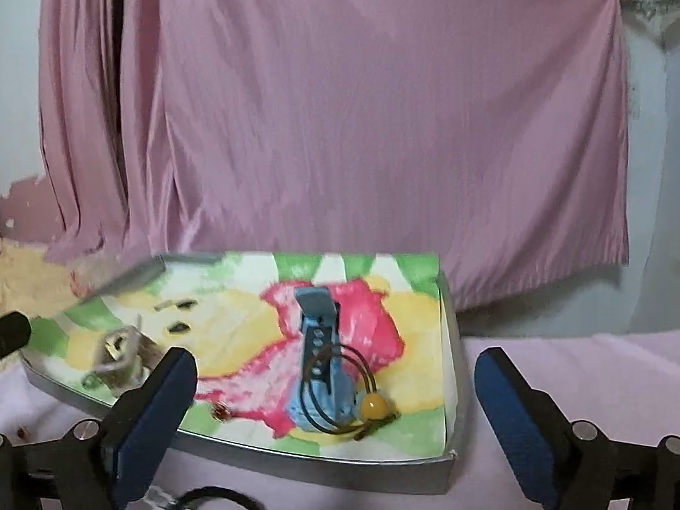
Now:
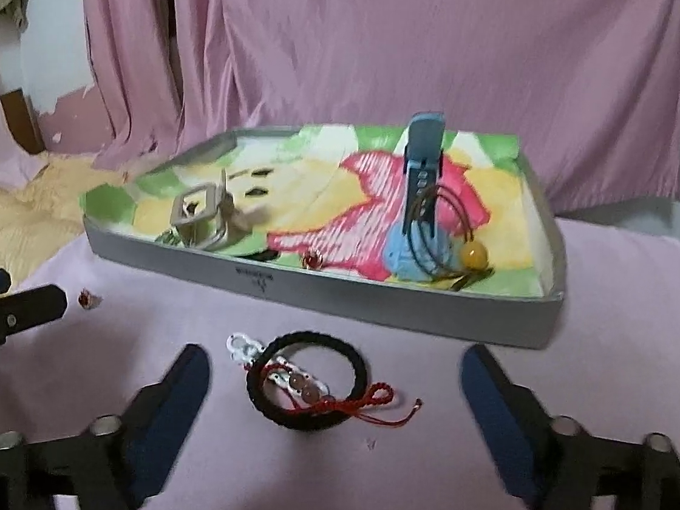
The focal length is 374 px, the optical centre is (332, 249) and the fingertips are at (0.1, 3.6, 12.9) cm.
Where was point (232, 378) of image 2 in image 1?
out of view
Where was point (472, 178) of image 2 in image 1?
[389, 306]
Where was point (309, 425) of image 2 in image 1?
out of view
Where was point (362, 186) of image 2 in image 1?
[279, 321]
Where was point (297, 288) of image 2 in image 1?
[201, 447]
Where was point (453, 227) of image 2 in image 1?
[355, 378]
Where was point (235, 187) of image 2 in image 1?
[160, 323]
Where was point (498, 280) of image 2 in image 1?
[401, 425]
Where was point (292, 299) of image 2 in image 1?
[201, 452]
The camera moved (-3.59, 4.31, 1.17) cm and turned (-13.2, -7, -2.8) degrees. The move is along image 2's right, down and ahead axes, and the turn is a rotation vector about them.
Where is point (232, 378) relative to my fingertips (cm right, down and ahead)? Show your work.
Same point in image 1: out of view, so can't triangulate
Depth ≈ 17.4 cm
Right of the camera ≈ -5.0 cm
Down from the camera ≈ 6.4 cm
From the fingertips = (right, down, depth) − fingertips = (-5.0, 6.4, 17.4) − (0.1, 3.6, 12.9) = (-5.1, 2.8, 4.5) cm
Between the fingers? no
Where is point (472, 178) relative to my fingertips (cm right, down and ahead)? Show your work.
Same point in image 1: (389, 306)
Lens distortion: too large to triangulate
Depth ≈ 33.1 cm
Right of the camera ≈ 13.2 cm
Down from the camera ≈ -6.7 cm
From the fingertips = (right, down, depth) − fingertips = (13.2, -6.7, 33.1) − (0.1, 3.6, 12.9) = (13.1, -10.3, 20.2) cm
Between the fingers? no
